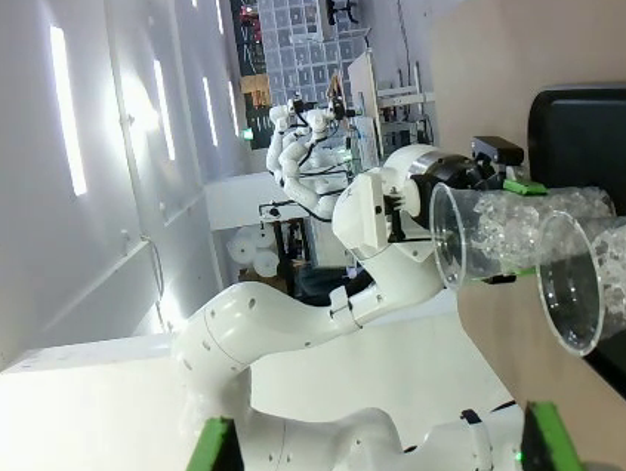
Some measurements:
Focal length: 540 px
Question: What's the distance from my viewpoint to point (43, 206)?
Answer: Its depth is about 2.65 m.

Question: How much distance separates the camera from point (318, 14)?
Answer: Approximately 6.58 m.

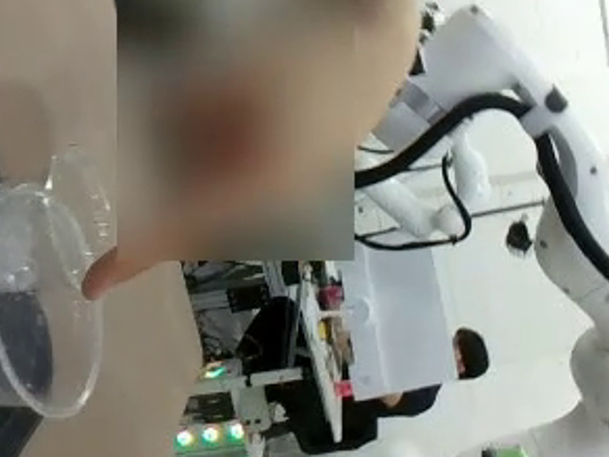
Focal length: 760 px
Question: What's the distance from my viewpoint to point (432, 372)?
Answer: Its depth is about 2.47 m.

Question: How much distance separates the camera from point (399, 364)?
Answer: Approximately 2.50 m.

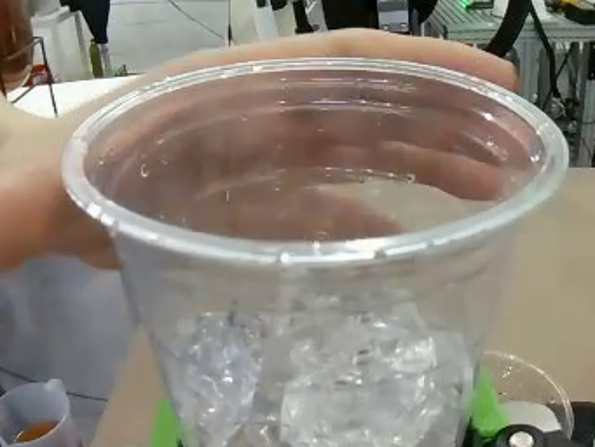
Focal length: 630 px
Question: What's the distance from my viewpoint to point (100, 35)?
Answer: Its depth is about 2.82 m.

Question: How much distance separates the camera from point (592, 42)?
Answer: Approximately 2.03 m.

